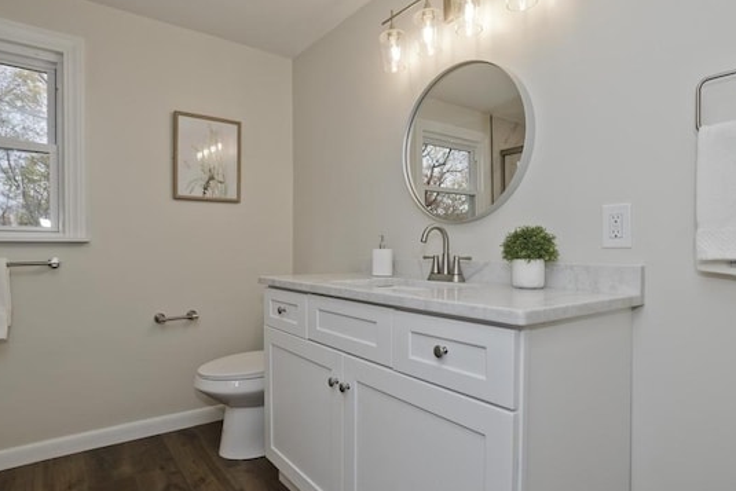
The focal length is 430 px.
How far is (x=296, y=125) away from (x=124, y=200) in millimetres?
1137

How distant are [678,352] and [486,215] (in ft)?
2.34

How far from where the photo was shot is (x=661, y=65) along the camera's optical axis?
118cm

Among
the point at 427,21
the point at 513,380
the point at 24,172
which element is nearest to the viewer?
the point at 513,380

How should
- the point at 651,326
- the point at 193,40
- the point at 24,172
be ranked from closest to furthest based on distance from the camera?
the point at 651,326 → the point at 24,172 → the point at 193,40

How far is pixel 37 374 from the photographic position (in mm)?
2046

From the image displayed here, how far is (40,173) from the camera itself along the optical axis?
212 centimetres

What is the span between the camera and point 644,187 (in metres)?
1.21

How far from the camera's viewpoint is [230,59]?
2631 mm

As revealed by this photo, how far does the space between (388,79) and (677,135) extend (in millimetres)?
1272

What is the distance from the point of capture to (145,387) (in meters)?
2.33

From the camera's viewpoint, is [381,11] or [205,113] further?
[205,113]

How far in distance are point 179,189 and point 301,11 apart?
1170mm

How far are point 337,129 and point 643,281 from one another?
1699 millimetres

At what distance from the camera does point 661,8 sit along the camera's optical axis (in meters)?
1.19

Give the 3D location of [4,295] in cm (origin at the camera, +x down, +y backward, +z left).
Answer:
(22, -188, 162)

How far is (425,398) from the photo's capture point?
110 cm

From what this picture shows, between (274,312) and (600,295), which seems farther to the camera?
(274,312)

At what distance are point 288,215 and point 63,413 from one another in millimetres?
1624

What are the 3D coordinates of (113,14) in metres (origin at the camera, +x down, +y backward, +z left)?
(-1.20, -2.25, 1.33)

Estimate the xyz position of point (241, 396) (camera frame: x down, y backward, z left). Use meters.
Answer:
(0.71, -1.99, 0.59)

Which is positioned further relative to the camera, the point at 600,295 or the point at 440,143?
the point at 440,143

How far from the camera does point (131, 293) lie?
90.3 inches
